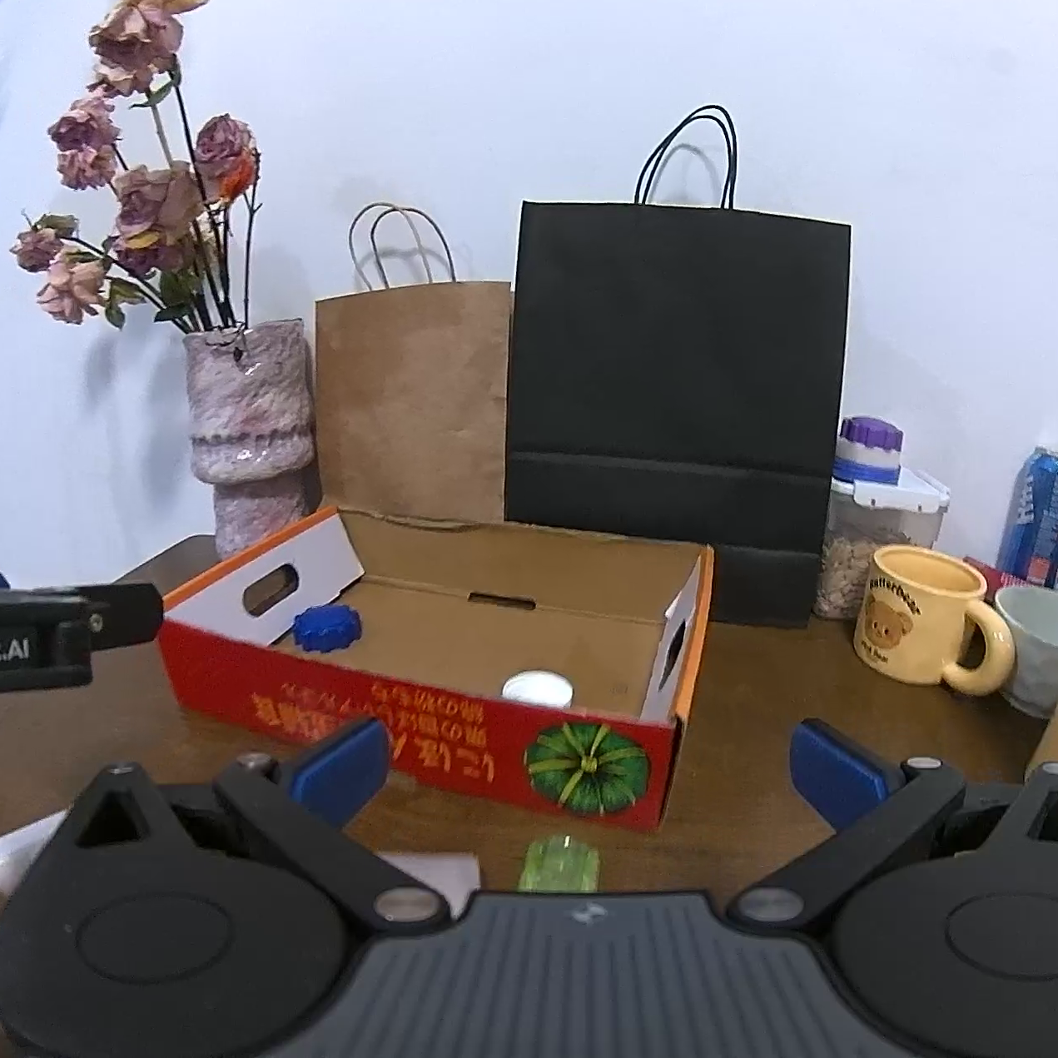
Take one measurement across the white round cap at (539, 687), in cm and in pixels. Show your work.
Real size: about 4.3 cm
Edges: (506, 681), (573, 693)
Apparent size = sqrt((573 - 506)^2 + (693 - 681)^2) = 68 px
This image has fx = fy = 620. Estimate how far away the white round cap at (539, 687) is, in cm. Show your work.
Distance = focal length * real size / apparent size = 620 * 4.3 / 68 = 39.2 cm
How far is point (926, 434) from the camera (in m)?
0.543
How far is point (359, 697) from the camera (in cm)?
29.5
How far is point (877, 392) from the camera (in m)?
0.536
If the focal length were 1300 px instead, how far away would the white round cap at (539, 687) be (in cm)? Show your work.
Distance = focal length * real size / apparent size = 1300 * 4.3 / 68 = 82.2 cm
